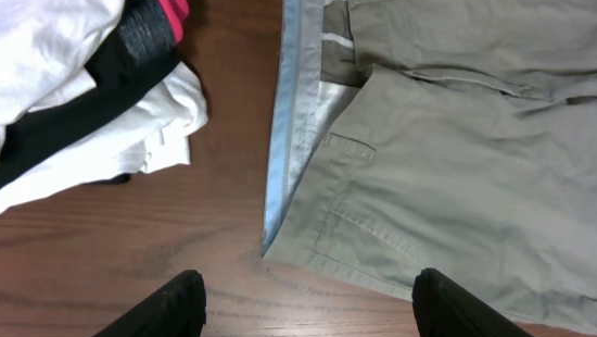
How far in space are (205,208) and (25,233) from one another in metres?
0.162

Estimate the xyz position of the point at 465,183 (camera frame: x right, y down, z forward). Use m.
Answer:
(0.168, 0.015, 0.349)

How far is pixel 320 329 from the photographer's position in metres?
0.340

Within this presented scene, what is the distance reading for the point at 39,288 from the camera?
0.327 metres

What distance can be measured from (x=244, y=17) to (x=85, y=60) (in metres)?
0.163

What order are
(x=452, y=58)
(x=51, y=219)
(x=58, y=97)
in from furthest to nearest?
1. (x=452, y=58)
2. (x=51, y=219)
3. (x=58, y=97)

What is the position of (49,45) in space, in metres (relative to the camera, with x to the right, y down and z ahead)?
(-0.149, -0.074, 0.213)

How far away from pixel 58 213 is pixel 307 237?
231mm

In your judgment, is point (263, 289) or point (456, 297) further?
point (263, 289)

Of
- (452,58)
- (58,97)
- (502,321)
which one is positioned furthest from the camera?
(452,58)

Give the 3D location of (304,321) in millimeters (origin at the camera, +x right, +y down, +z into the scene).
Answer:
(6, 146, 340)

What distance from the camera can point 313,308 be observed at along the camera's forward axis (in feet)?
1.118

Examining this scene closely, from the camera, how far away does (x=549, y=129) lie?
0.356m

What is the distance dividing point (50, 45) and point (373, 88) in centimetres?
25.1

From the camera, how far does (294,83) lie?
0.341 meters

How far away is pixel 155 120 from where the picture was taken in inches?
11.59

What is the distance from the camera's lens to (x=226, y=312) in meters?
0.336

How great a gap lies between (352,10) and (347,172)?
0.540 feet

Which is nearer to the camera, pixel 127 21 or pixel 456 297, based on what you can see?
pixel 456 297

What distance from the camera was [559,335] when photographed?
1.155ft

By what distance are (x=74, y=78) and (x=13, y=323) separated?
0.793 feet

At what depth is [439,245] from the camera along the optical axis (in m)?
0.343

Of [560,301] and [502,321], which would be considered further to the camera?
[560,301]
